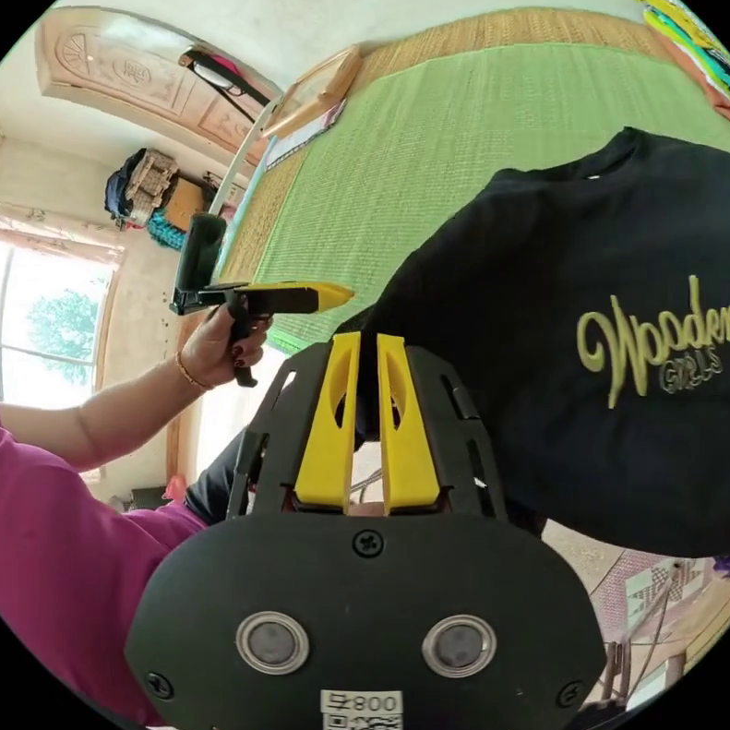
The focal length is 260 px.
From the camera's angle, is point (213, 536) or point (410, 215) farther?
point (410, 215)

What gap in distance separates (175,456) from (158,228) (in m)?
3.52

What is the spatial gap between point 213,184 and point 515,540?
118.83 inches

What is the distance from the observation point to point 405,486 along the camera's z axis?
0.06m

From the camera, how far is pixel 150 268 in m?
2.44

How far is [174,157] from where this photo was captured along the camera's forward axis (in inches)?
58.74

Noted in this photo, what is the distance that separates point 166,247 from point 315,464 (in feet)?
12.48

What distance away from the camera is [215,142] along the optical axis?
143.6 centimetres

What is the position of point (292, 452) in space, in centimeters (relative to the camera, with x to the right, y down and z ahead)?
(-2.1, 2.5, 7.0)

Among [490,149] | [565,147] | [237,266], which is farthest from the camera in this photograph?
[237,266]

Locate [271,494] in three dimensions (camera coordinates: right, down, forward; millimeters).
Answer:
(-24, 33, 60)

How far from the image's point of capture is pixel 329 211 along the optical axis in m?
0.53

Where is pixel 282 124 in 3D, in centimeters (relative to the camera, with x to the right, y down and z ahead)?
(-31.3, -87.5, 65.7)

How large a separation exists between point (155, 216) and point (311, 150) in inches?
89.43

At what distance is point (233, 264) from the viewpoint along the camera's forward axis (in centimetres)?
84.7

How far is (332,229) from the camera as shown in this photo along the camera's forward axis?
20.30 inches

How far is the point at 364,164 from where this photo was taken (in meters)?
0.48

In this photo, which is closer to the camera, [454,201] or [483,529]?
[483,529]

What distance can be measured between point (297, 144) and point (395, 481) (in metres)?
1.03

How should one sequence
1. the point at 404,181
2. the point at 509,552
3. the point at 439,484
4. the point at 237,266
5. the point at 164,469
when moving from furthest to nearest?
the point at 164,469 → the point at 237,266 → the point at 404,181 → the point at 439,484 → the point at 509,552

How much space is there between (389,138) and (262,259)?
492 millimetres

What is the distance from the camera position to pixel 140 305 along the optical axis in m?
2.49
